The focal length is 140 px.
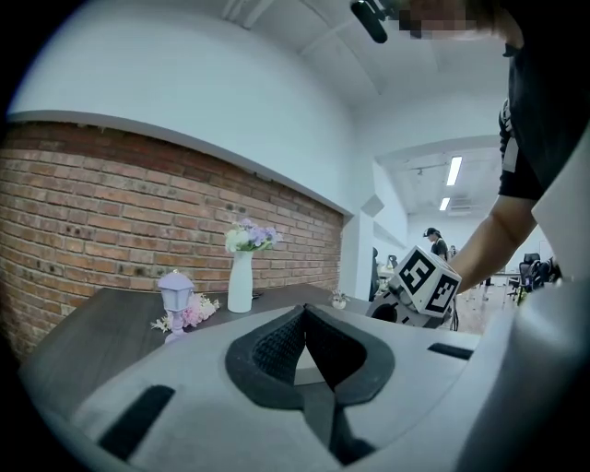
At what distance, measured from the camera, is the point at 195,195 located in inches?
21.99

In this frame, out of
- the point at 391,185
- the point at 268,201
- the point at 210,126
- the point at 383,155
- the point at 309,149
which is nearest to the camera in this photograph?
the point at 210,126

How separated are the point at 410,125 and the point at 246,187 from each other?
179.3 centimetres

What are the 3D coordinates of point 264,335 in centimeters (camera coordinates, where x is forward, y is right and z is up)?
(6.6, -1.9, -5.4)

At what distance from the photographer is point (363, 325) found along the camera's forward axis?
75mm

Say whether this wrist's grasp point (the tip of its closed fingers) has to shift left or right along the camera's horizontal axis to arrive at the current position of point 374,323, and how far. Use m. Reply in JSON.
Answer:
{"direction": "right", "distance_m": 0.042}

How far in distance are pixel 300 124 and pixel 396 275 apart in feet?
3.593

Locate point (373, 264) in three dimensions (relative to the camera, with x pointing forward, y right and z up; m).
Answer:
(1.787, 1.041, -0.389)

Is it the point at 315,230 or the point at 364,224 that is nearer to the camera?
the point at 315,230

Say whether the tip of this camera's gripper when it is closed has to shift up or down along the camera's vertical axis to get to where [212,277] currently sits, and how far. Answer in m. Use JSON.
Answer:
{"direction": "down", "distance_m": 0.153}

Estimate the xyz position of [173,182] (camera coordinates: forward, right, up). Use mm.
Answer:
(484, -568, 242)

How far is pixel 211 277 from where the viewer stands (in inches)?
23.83

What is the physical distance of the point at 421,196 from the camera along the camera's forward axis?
330.9 centimetres

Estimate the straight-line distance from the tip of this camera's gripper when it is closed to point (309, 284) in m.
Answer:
0.968

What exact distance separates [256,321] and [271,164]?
0.764 metres

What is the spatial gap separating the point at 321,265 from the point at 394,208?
2.675m

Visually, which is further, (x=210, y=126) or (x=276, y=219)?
(x=276, y=219)

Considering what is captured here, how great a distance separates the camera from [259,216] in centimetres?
79.8

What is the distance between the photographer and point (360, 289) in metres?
1.314

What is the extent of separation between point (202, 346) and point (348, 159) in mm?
1659

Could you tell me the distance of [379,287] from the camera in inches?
67.92

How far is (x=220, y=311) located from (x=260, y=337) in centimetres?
52.0

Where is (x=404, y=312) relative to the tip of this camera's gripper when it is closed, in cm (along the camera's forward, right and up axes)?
(6.5, 16.0, -6.9)

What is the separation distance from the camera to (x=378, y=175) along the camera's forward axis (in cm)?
136.7

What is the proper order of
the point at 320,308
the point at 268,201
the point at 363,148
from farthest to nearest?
the point at 363,148 → the point at 268,201 → the point at 320,308

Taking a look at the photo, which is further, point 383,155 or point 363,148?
point 363,148

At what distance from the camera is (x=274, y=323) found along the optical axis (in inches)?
3.15
